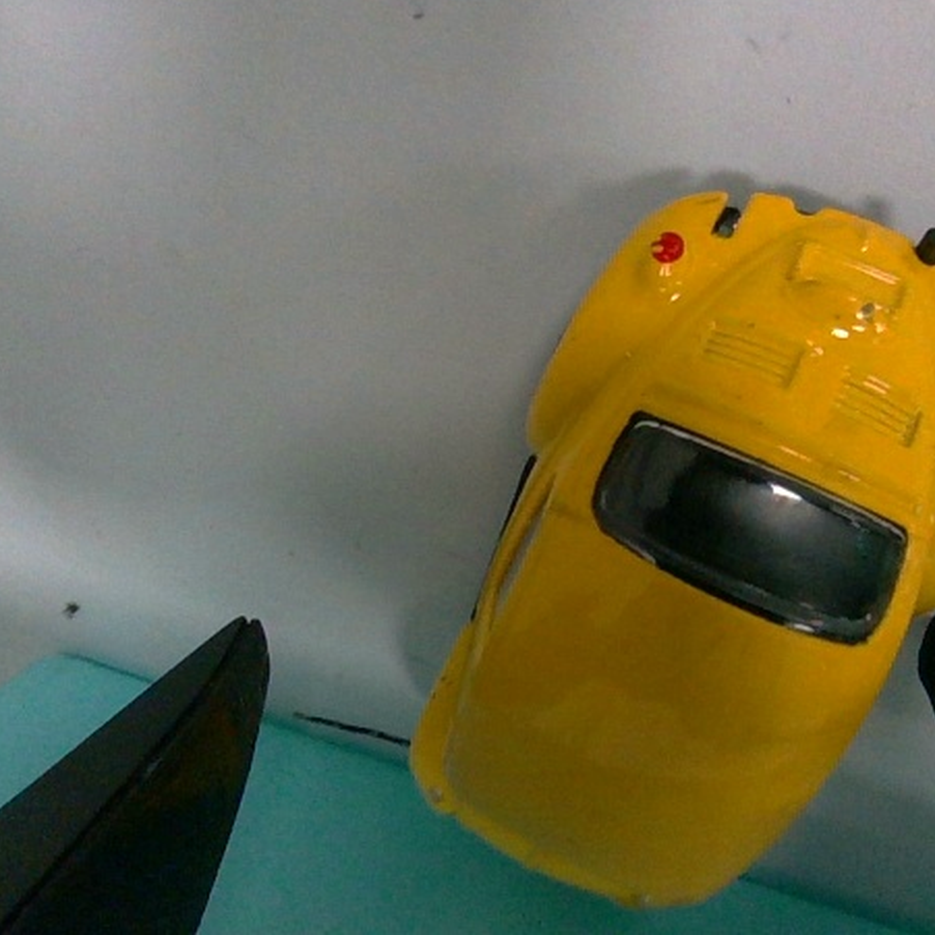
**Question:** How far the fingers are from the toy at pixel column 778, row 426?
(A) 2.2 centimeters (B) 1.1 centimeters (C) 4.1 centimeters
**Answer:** (C)

